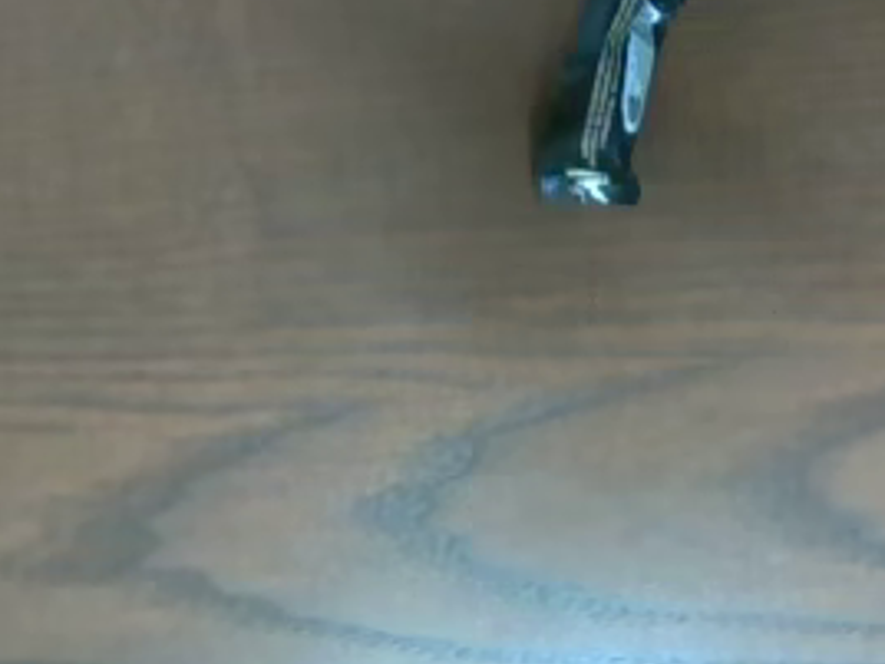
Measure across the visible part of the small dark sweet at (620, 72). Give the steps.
Physical size ≈ 2.6 cm
Edge pixels: (566, 60), (653, 80)
Apparent size = sqrt((653 - 566)^2 + (80 - 60)^2) = 89 px
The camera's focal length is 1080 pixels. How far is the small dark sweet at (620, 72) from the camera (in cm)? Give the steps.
Depth = focal length * physical size / apparent size = 1080 * 2.6 / 89 = 31.6 cm
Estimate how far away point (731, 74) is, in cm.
32.5
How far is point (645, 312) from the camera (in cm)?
32.1
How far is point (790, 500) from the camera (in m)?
0.31
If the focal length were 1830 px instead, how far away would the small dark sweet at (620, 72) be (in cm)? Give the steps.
Depth = focal length * physical size / apparent size = 1830 * 2.6 / 89 = 53.5 cm
